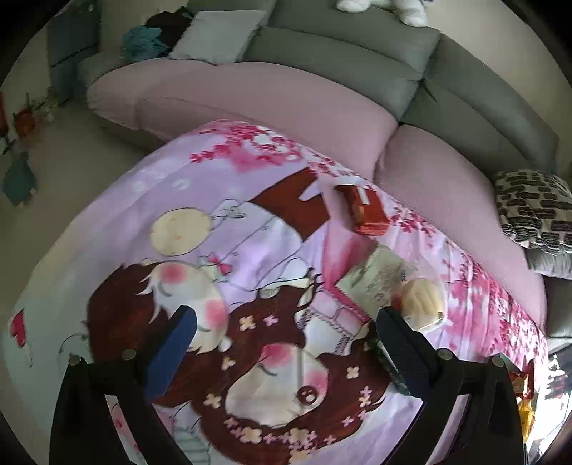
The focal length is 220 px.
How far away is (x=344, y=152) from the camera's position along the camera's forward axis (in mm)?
393

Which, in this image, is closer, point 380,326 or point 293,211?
point 380,326

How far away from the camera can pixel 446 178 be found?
1.319ft

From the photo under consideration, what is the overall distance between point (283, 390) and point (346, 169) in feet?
1.06

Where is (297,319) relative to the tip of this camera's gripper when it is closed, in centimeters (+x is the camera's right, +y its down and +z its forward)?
(1.2, 3.1, 6.1)

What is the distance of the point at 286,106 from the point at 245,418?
1.861ft

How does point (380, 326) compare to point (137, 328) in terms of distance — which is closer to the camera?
point (380, 326)

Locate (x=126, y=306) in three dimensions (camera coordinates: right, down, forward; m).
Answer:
(-0.146, 0.055, 0.157)

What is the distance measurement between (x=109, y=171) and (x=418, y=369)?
47.23 inches

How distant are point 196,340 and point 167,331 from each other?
0.10 meters

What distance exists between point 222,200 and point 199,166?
0.238 feet

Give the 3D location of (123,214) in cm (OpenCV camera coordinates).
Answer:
(-18.8, -3.7, 20.3)

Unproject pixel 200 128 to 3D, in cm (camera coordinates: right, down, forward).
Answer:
(-15.0, -20.8, 32.6)

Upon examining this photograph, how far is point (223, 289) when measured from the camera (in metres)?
0.19

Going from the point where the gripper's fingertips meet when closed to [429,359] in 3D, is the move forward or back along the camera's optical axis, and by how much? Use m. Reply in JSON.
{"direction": "back", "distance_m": 0.067}

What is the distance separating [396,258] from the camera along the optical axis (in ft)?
0.76

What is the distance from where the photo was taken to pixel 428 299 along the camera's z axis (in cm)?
17.7

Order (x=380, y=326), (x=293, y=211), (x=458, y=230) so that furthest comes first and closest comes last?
(x=458, y=230) > (x=293, y=211) > (x=380, y=326)

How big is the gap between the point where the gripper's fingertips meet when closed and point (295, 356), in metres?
0.08

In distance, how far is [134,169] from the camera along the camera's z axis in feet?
0.79

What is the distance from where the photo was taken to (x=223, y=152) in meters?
0.28

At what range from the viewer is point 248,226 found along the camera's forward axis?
0.22 m

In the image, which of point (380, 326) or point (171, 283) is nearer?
point (380, 326)

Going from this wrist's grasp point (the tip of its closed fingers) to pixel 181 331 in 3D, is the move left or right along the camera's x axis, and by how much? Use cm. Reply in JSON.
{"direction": "left", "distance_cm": 4.8}

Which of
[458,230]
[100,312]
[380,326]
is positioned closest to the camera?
[380,326]

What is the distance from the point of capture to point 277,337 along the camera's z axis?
181mm

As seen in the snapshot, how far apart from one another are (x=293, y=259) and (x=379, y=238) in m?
0.12
